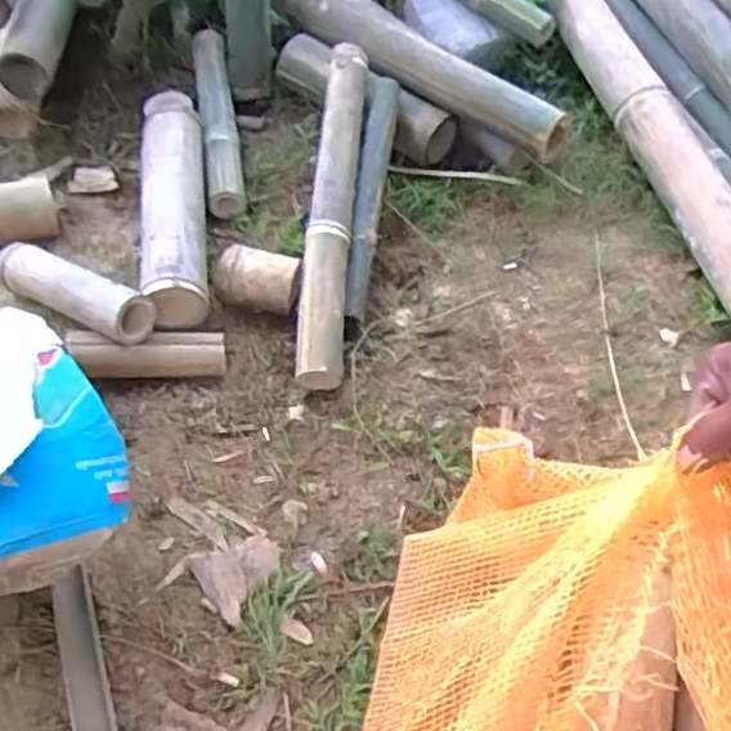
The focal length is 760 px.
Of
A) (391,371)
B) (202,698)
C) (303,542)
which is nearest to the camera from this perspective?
(202,698)

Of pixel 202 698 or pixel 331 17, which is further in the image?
pixel 331 17

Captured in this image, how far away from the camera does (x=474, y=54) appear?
4.014 feet

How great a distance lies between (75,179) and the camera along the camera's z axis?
1.154m

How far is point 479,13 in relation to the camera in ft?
4.022

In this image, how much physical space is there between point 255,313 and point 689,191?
603mm

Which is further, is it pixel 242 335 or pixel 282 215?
pixel 282 215

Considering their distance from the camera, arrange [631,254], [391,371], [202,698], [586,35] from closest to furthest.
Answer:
1. [202,698]
2. [391,371]
3. [631,254]
4. [586,35]

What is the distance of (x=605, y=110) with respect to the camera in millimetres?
1186

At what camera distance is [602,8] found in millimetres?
1167

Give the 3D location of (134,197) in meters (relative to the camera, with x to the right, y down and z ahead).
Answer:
(-0.341, -0.248, 1.116)

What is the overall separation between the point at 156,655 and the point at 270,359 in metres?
0.376

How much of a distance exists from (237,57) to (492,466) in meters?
0.954

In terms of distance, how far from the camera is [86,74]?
1175 mm

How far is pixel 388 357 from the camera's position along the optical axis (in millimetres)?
977

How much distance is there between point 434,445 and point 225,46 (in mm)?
768

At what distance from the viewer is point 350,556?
823 mm

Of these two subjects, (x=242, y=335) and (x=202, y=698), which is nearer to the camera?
(x=202, y=698)

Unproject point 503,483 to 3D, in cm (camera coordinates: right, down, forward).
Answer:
(10.0, 8.5, 54.5)

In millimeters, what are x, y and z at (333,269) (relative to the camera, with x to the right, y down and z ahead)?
(-41, -123, 974)

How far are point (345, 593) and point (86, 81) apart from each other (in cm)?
88.4

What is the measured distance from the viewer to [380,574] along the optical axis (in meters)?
0.811

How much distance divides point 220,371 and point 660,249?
62.9 cm
